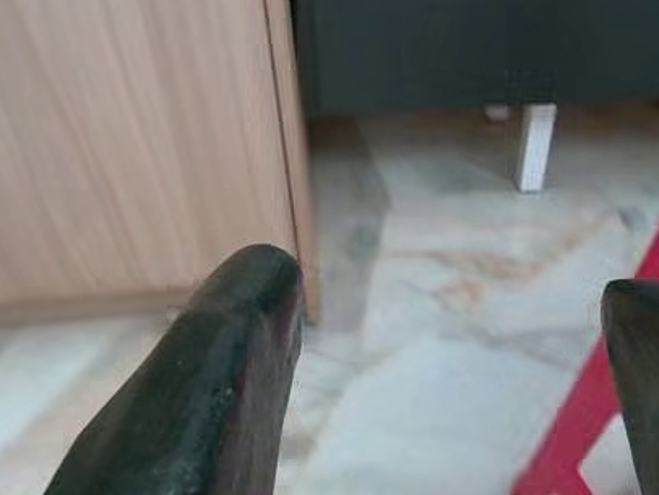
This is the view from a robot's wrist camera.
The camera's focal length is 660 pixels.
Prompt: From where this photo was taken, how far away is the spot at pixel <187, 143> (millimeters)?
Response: 698

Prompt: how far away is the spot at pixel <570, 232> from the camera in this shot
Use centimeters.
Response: 101.0

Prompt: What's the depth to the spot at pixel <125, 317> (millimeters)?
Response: 916

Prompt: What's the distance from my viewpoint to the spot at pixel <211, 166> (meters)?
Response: 0.718

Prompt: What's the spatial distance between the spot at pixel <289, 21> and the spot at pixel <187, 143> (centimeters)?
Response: 16.3

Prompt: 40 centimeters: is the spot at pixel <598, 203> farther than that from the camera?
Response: yes

